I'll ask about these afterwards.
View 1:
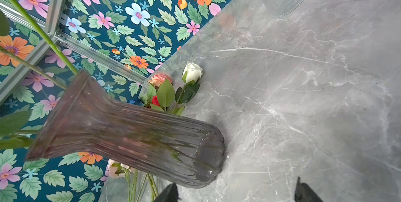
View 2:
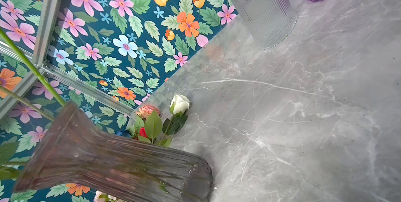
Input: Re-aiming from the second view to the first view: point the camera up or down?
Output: down
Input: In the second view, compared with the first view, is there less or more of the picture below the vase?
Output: less
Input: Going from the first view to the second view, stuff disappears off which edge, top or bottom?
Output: bottom
